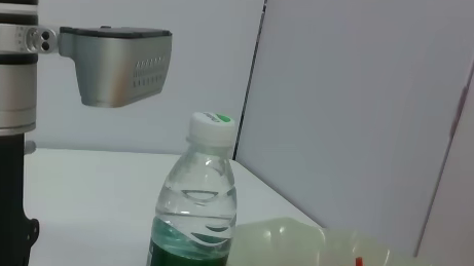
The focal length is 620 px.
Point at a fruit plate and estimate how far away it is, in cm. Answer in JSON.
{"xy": [279, 254], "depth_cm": 58.7}
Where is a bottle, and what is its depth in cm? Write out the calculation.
Location: (196, 205)
Opposite edges: (152, 226), (230, 242)
Apparent size = sqrt((230 - 152)**2 + (242 - 226)**2) = 80 px
True size ~ 5.8 cm
Depth = focal length * true size / apparent size = 620 * 5.8 / 80 = 45.0 cm
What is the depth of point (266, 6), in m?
0.913
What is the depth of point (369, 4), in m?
0.704
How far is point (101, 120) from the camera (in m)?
0.897
